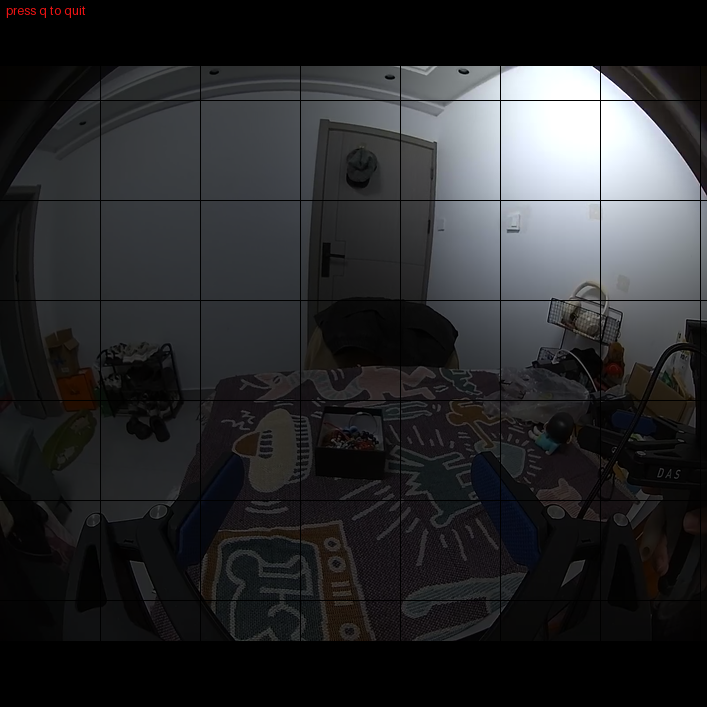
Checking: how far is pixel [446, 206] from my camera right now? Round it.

Roughly 1.56 metres.

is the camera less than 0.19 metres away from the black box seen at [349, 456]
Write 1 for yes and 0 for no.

0

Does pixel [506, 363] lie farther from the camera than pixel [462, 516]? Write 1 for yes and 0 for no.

1

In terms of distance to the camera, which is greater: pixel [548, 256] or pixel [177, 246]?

Pixel [177, 246].

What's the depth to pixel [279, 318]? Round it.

Roughly 1.80 metres.

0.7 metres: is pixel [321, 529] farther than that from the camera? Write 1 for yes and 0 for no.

0

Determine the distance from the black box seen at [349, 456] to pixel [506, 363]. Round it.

Roughly 1.16 metres.

